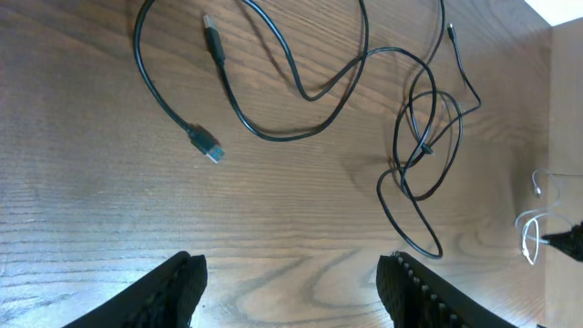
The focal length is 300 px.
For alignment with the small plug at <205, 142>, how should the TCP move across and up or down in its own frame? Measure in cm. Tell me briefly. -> Move the gripper 7.8 centimeters left and 2.6 centimeters down.
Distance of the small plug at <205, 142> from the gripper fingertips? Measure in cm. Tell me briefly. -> Estimated at 19.2 centimeters.
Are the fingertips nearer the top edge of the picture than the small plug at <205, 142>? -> No.
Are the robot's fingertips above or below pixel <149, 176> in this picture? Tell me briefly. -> The robot's fingertips appear below pixel <149, 176> in the picture.
